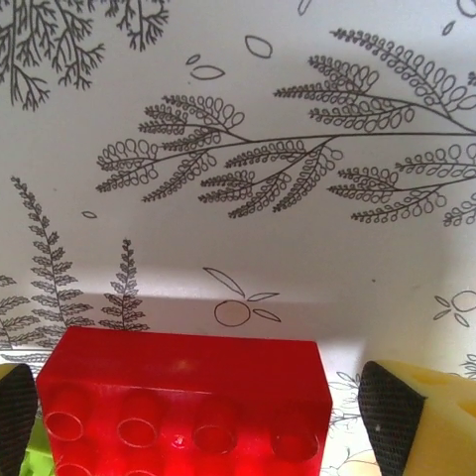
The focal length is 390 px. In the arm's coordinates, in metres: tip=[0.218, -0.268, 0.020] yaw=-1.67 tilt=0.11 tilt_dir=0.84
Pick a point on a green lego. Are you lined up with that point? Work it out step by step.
Green lego: at (39, 460)
Spot straight below the gripper: (196, 379)
Error right in the picture ≈ -0.045 m
Error up in the picture ≈ -0.032 m
Picture right, in the arm's axes = (cos(yaw), sin(yaw)) = (cos(-1.67), sin(-1.67)) = (-0.099, -0.995)
Picture up, in the arm's axes = (-sin(yaw), cos(yaw)) = (0.995, -0.099)
Move = error right * picture right + error up * picture up = -0.045 * (-0.099, -0.995) + (-0.032) * (0.995, -0.099) = (-0.027, 0.048) m
Target = tip + move = (0.218, -0.268) + (-0.027, 0.048) = (0.191, -0.220) m
Length of the move = sqrt((-0.027)^2 + 0.048^2) = 0.055 m
Lined up (within 0.02 m)? 0.055 >= 0.02, so no
